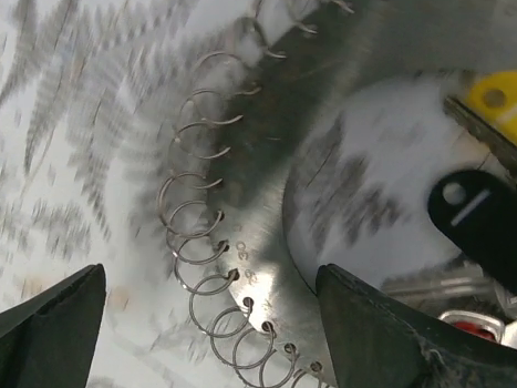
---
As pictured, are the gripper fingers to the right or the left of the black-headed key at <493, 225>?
left

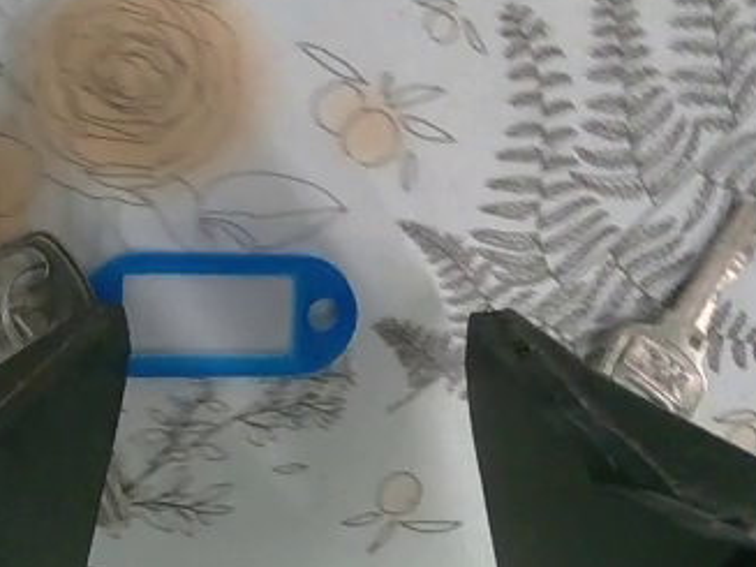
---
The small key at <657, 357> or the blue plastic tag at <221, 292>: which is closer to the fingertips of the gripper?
the blue plastic tag

